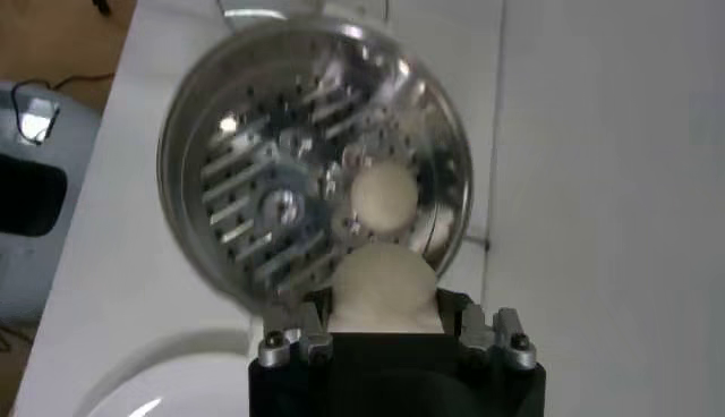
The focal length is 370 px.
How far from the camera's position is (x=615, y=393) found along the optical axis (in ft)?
1.223

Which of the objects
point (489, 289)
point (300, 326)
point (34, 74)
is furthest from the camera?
point (34, 74)

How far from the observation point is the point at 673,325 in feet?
1.091

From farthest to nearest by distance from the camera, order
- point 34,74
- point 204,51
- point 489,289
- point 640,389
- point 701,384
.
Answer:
point 34,74 → point 489,289 → point 204,51 → point 640,389 → point 701,384

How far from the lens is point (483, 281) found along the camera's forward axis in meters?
0.607

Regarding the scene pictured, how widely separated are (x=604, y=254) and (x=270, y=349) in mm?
407

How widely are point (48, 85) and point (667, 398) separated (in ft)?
4.900

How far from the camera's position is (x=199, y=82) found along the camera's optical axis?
1.093 ft

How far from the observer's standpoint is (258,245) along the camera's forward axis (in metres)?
0.385

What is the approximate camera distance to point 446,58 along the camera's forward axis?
65.5 centimetres

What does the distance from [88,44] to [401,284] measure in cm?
135.1

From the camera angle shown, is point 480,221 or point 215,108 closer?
point 215,108

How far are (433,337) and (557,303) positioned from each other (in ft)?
1.235

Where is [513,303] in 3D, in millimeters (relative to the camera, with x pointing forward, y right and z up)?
(543, 216, -137)

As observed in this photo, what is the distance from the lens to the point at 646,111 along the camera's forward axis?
395mm

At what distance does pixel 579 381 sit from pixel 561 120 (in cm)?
33.6

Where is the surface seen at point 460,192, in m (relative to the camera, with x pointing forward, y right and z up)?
(0.376, 0.095, 0.018)

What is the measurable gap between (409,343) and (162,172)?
267 mm

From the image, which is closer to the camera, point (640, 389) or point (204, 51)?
point (640, 389)

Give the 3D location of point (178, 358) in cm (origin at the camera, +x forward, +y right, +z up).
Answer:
(45.4, -23.2, -18.3)

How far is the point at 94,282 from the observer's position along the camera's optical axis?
461 mm

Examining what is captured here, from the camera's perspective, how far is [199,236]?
0.358 metres

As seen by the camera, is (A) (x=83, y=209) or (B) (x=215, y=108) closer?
(B) (x=215, y=108)
